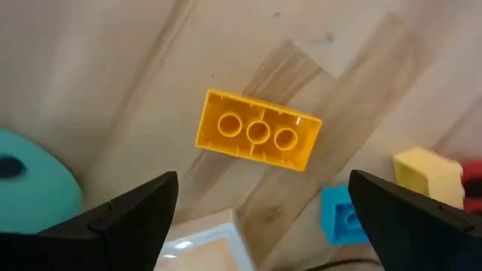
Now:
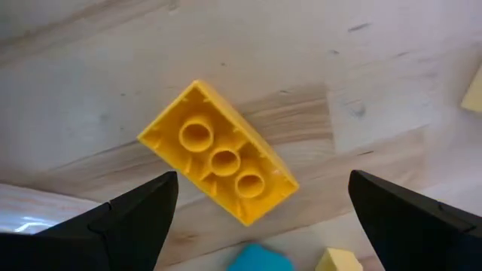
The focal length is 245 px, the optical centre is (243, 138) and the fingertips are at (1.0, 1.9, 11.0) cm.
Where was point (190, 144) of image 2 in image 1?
[230, 132]
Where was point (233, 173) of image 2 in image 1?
[269, 137]
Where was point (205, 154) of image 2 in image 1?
[243, 134]
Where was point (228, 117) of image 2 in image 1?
[241, 99]
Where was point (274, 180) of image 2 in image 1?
[301, 125]
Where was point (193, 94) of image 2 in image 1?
[212, 98]
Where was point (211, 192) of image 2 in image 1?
[264, 158]
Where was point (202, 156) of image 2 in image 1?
[242, 136]
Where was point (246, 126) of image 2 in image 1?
[257, 100]
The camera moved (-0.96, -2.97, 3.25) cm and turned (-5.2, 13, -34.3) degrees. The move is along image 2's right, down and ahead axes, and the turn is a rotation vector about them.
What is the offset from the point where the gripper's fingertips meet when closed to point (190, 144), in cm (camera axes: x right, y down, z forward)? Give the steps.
In image 1: (230, 132)
Lens distortion: small
Corrected for the turn = (230, 132) rotated by (5.2, -13, 34.3) degrees = (188, 87)
Shift in y = 87 - 144 = -57 px
Pixels from centre = 87 - 138 = -51 px
Depth = (focal length * move down - pixels from centre * move ahead) / shift = (245 * (-2.97) - (-51) * 3.25) / (-57) = (-727.65 - (-165.75)) / (-57) = -561.9 / (-57) = 9.9 cm
Right of the camera = (x - centre x) * depth / focal length = (190 - 243) * 9.9 / 245 = -2.1 cm
Down from the camera = (y - centre y) * depth / focal length = (144 - 138) * 9.9 / 245 = 0.2 cm
Offset = (right, down, depth) - fingertips = (-2.1, 0.2, 9.9) - (1.0, 1.9, 11.0) = (-3.1, -1.7, -1.1) cm
Between the fingers? no
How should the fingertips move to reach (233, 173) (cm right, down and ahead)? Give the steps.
In image 1: (269, 137)
Lens distortion: small
Corrected for the turn = (269, 137) rotated by (5.2, -13, 34.3) degrees = (219, 115)
Shift in y = 115 - 173 = -58 px
Pixels from centre = 115 - 138 = -23 px
Depth = (focal length * move down - pixels from centre * move ahead) / shift = (245 * (-2.97) - (-23) * 3.25) / (-58) = (-727.65 - (-74.75)) / (-58) = -652.9 / (-58) = 11.3 cm
Right of the camera = (x - centre x) * depth / focal length = (233 - 243) * 11.3 / 245 = -0.5 cm
Down from the camera = (y - centre y) * depth / focal length = (173 - 138) * 11.3 / 245 = 1.6 cm
Offset = (right, down, depth) - fingertips = (-0.5, 1.6, 11.3) - (1.0, 1.9, 11.0) = (-1.5, -0.3, 0.3) cm
Between the fingers? yes
